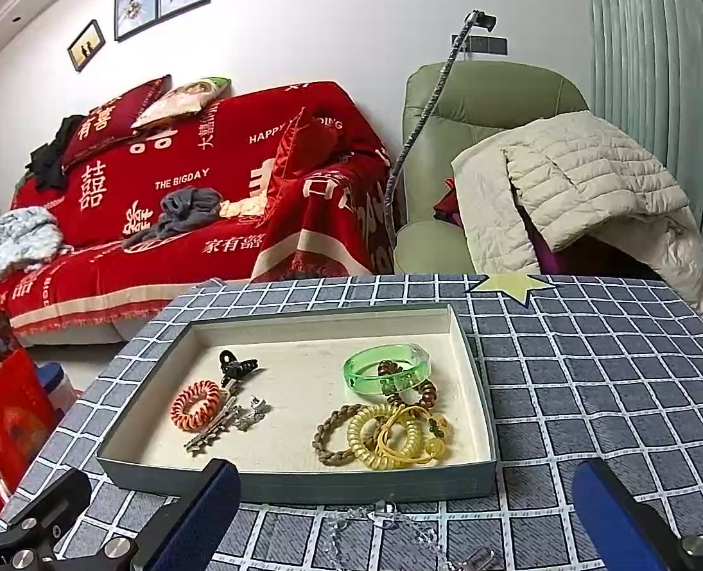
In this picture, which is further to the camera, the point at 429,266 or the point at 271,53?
the point at 271,53

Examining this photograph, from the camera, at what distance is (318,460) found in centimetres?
26.0

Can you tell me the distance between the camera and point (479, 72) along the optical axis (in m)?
1.248

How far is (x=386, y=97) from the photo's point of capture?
1.689m

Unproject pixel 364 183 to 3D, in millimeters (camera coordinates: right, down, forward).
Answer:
(37, -328, 1243)

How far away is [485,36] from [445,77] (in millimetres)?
1083

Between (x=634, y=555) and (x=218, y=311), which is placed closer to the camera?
(x=634, y=555)

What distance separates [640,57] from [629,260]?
39.37 inches

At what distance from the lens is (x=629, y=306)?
41.4 centimetres

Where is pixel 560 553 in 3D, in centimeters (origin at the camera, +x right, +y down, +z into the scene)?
(11.7, 15.1, 16.4)

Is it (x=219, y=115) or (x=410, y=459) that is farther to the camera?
(x=219, y=115)

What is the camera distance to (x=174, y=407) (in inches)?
12.50

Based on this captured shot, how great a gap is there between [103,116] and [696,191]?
2616 millimetres

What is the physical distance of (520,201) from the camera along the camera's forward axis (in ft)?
2.306

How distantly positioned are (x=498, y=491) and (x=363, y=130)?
161.4 centimetres

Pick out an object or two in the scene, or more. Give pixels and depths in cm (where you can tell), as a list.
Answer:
- green armchair (427, 163): 124.1 cm
- orange coil hair tie (196, 404)
- shallow grey tray (300, 477): 21.4 cm
- clear bead bracelet (399, 543)
- green bangle (387, 369)
- brown braided band (333, 434)

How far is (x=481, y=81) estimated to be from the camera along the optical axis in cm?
124.3

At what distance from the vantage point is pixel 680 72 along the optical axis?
2.603 feet
